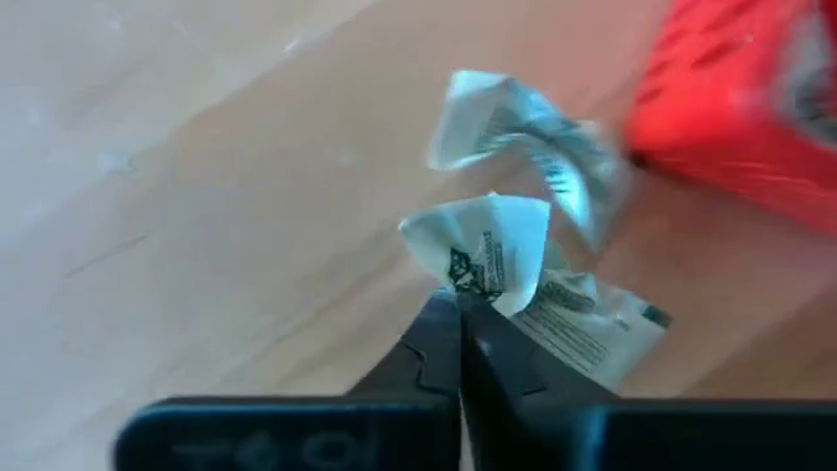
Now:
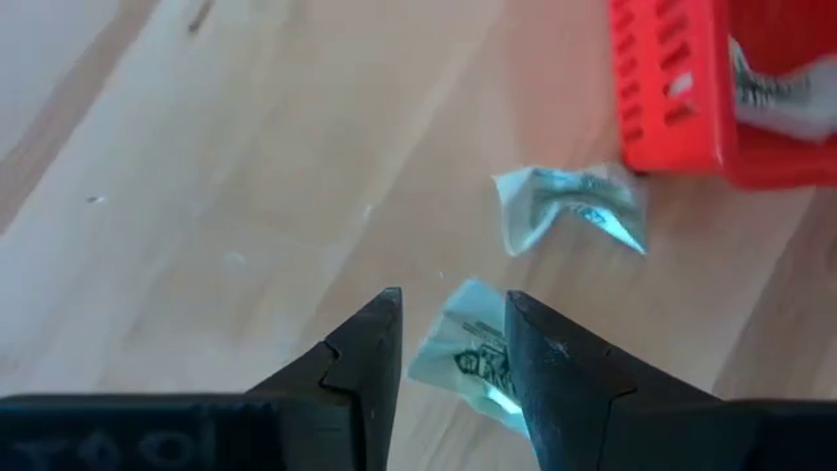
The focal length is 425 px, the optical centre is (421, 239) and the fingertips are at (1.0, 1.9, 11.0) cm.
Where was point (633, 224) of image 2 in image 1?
[600, 208]
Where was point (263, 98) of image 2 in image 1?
out of view
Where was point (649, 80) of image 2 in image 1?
[697, 23]
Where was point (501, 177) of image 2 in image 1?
[463, 72]
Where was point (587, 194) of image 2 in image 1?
[560, 146]
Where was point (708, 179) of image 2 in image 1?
[713, 202]
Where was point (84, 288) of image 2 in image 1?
out of view
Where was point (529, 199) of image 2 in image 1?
[486, 116]
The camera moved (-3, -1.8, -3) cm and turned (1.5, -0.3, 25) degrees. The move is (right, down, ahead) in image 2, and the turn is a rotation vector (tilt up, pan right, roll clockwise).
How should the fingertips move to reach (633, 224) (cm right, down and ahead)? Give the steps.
In image 1: (600, 208)
Lens distortion: small
With the camera's turn undone = (600, 208) rotated by (-1.5, 0.3, -25) degrees = (574, 146)
Disparity in y = 146 - 224 = -78 px
Pixels from centre = 146 - 239 = -93 px
Depth = (focal length * move down - pixels from centre * move ahead) / disparity = (425 * (-1.8) - (-93) * (-3)) / (-78) = (-765 - 279) / (-78) = -1044 / (-78) = 13.4 cm
Right of the camera = (x - centre x) * depth / focal length = (633 - 421) * 13.4 / 425 = 6.7 cm
Down from the camera = (y - centre y) * depth / focal length = (224 - 239) * 13.4 / 425 = -0.5 cm
Offset = (right, down, depth) - fingertips = (6.7, -0.5, 13.4) - (1.0, 1.9, 11.0) = (5.7, -2.4, 2.4) cm
Is that point where the fingertips would close? no
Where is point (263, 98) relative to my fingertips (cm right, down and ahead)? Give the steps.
In image 1: out of view, so can't triangulate
Depth by eye: about 12.8 cm
Right of the camera = (x - centre x) * depth / focal length = (263 - 421) * 12.8 / 425 = -4.8 cm
Down from the camera = (y - centre y) * depth / focal length = (98 - 239) * 12.8 / 425 = -4.2 cm
Offset = (right, down, depth) - fingertips = (-4.8, -4.2, 12.8) - (1.0, 1.9, 11.0) = (-5.8, -6.1, 1.8) cm
Is that point where the fingertips would close? no
